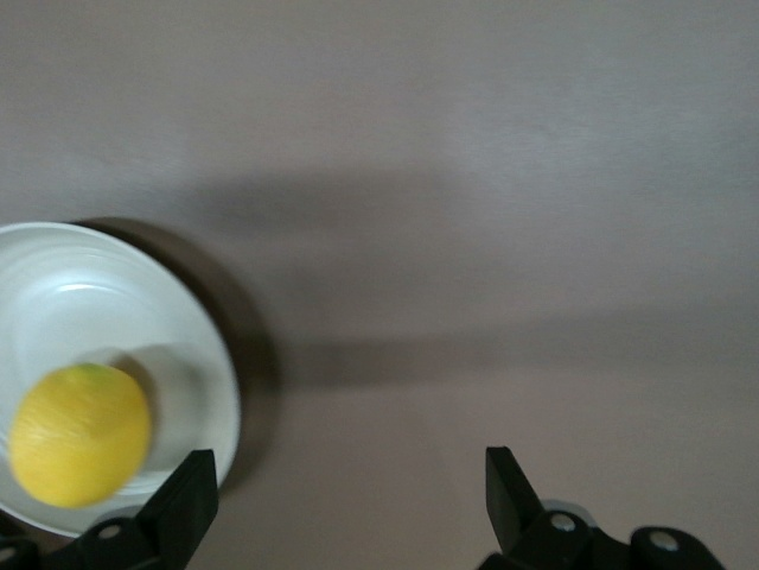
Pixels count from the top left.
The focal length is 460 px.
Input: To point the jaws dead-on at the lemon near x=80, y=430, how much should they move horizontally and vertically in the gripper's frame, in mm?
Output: It's 143 mm left and 21 mm down in the gripper's frame.
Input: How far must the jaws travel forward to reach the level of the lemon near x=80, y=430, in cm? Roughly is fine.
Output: That'd be 7 cm.
